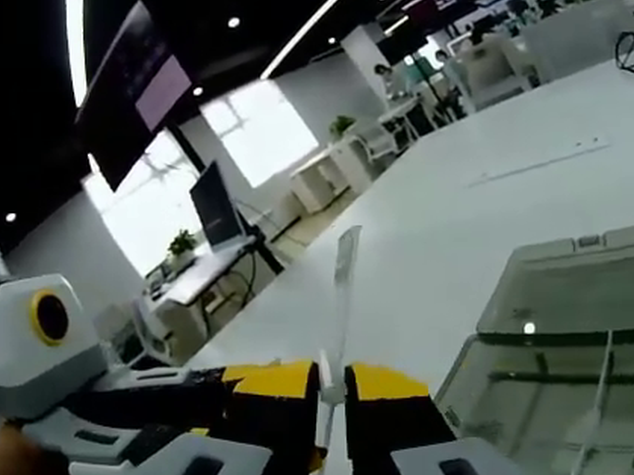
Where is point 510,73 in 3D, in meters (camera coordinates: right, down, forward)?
(1.229, -1.036, 1.566)

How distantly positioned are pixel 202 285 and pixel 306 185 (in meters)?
4.08

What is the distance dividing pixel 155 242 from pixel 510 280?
474.9cm

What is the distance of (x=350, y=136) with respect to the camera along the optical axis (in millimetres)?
3704

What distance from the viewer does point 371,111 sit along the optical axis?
226.57 inches

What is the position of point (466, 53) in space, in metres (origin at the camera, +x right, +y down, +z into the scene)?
(0.959, -1.180, 1.650)

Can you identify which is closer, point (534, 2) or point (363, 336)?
point (363, 336)

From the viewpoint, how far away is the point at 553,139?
453 mm

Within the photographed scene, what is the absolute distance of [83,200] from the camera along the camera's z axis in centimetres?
381.6

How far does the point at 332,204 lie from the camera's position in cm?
485.0

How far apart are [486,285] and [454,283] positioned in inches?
1.81

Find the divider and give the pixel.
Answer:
(339, 306)

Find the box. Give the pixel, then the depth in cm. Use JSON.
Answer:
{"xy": [571, 403], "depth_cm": 14.1}

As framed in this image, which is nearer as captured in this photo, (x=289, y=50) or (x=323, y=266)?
(x=323, y=266)

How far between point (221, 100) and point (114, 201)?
2.47 m

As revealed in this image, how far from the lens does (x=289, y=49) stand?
4852 mm

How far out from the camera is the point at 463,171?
0.62 metres

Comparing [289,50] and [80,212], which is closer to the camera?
[80,212]

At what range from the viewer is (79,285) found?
3615 mm
